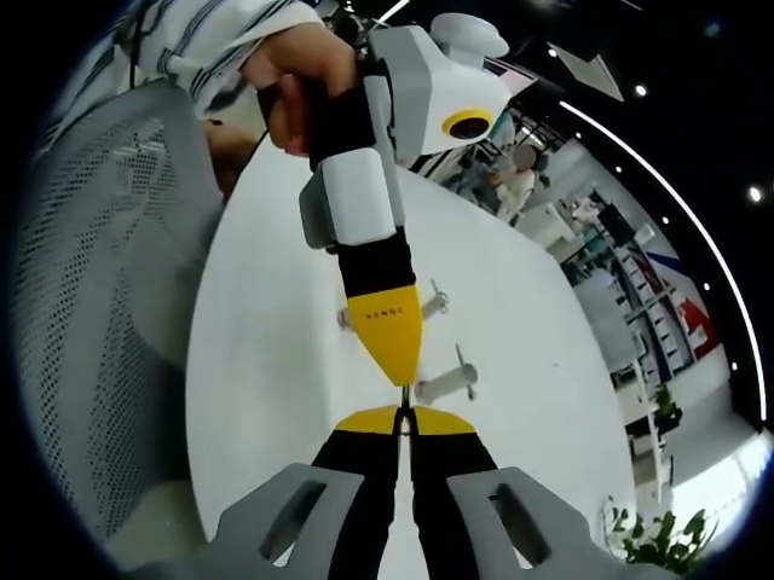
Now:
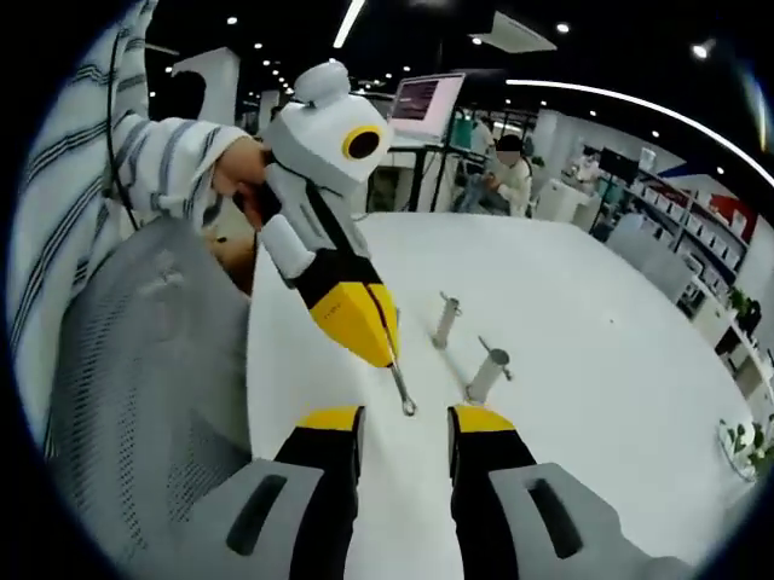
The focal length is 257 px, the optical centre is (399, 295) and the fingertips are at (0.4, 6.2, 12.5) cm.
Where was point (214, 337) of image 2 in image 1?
[176, 224]
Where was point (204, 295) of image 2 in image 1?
[181, 180]
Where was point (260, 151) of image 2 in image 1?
[354, 53]
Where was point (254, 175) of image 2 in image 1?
[328, 73]
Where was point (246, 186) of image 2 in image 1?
[295, 82]
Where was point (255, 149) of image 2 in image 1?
[343, 45]
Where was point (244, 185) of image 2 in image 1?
[294, 80]
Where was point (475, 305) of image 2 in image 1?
[460, 306]
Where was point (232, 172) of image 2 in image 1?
[286, 56]
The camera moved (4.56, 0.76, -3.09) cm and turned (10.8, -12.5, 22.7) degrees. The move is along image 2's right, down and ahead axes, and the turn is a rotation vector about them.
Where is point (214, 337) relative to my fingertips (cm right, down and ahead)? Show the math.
In image 1: (176, 224)
Lens distortion: too large to triangulate
Depth by eye ≈ 22.1 cm
Right of the camera ≈ -19.9 cm
Down from the camera ≈ 4.5 cm
From the fingertips = (right, down, depth) − fingertips = (-19.9, 4.5, 22.1) − (0.4, 6.2, 12.5) = (-20.3, -1.7, 9.6) cm
Is that point where the fingertips would close? no
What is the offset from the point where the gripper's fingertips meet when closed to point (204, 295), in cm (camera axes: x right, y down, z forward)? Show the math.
In image 1: (181, 180)
Lens distortion: too large to triangulate
Depth by eye ≈ 22.6 cm
Right of the camera ≈ -21.7 cm
Down from the camera ≈ 0.0 cm
From the fingertips = (right, down, depth) − fingertips = (-21.7, 0.0, 22.6) − (0.4, 6.2, 12.5) = (-22.1, -6.2, 10.1) cm
Is that point where the fingertips would close? no
